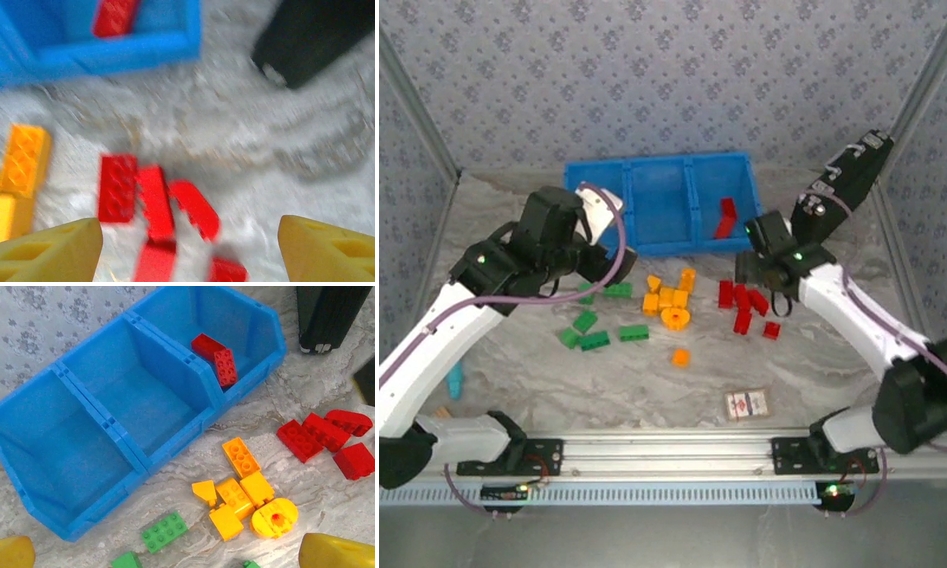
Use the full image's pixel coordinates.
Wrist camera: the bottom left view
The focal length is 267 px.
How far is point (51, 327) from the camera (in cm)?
50.5
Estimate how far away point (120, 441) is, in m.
0.36
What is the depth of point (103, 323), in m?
0.56
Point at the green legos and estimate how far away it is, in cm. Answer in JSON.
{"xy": [165, 531], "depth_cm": 38.5}
